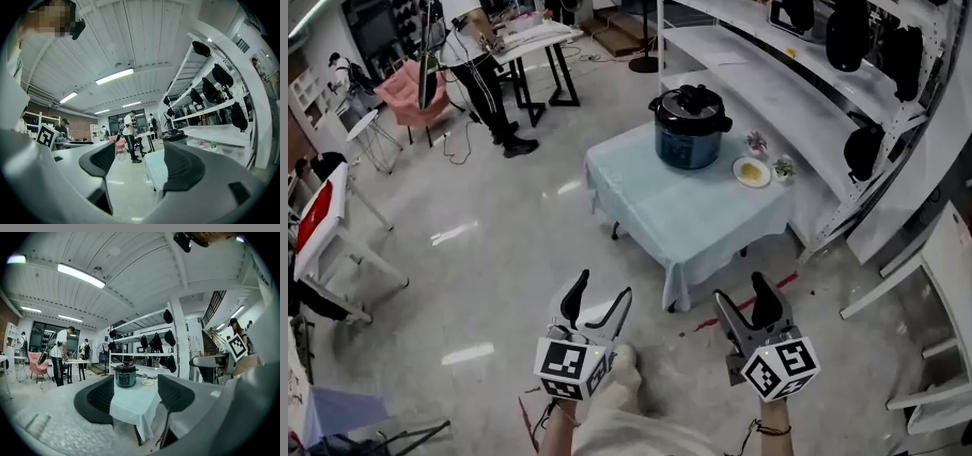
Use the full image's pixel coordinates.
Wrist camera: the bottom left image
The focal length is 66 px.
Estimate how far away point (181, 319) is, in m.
1.347
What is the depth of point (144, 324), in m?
1.936
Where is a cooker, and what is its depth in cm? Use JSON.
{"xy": [126, 376], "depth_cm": 63.9}
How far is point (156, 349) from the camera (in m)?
1.166
